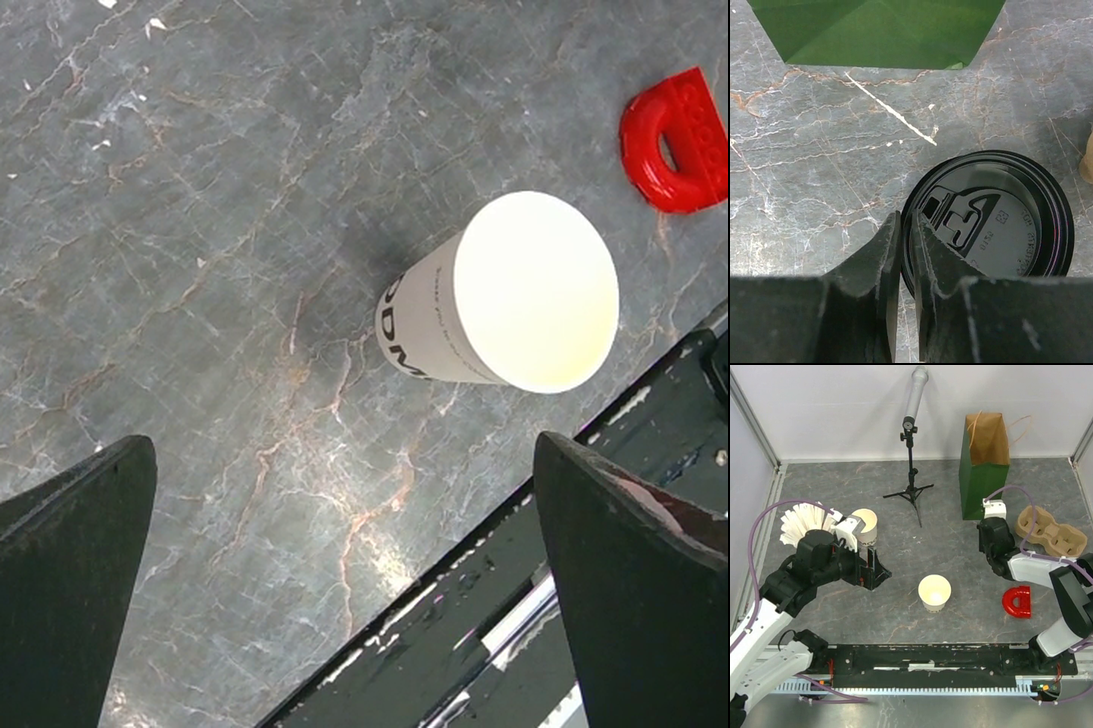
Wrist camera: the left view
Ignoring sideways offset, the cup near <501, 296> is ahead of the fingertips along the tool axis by 4.7 inches.
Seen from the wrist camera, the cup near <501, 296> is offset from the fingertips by 2.6 inches to the right.
